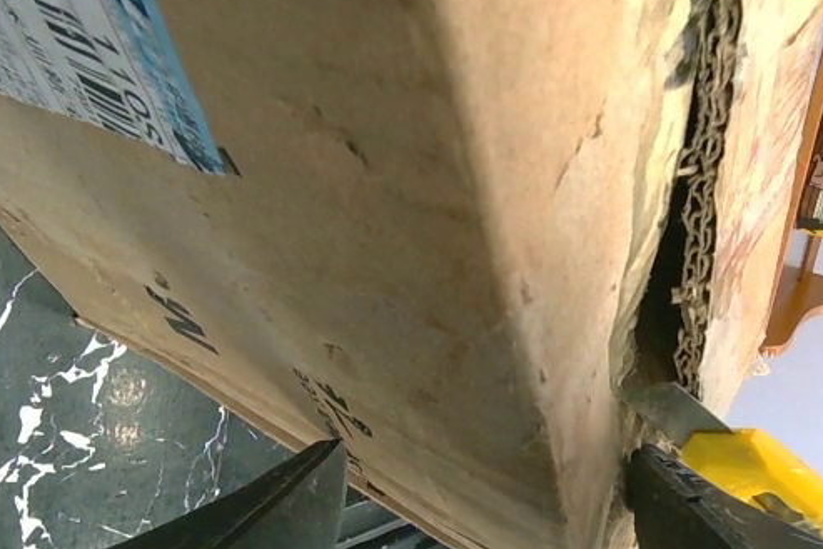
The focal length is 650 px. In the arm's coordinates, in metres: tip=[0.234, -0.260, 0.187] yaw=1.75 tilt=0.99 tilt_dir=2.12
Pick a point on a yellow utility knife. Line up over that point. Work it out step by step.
Yellow utility knife: at (747, 463)
Spot straight below the gripper: (85, 264)
Offset right in the picture ≈ 0.021 m
Offset up in the picture ≈ 0.008 m (as if seen from straight overhead; perspective puts the point's pixel below the landing spot)
Picture right, in the arm's axes = (cos(yaw), sin(yaw)) = (cos(1.75), sin(1.75)) = (-0.178, 0.984)
Picture up, in the arm's axes = (-sin(yaw), cos(yaw)) = (-0.984, -0.178)
Move = offset right × picture right + offset up × picture up = 0.021 × (-0.178, 0.984) + 0.008 × (-0.984, -0.178) = (-0.012, 0.019) m
Target = tip + move = (0.234, -0.260) + (-0.012, 0.019) = (0.222, -0.241) m
Length of the move = √((-0.012)² + 0.019²) = 0.022 m
Already lined up (within 0.02 m)? 0.022 ≥ 0.02, so no
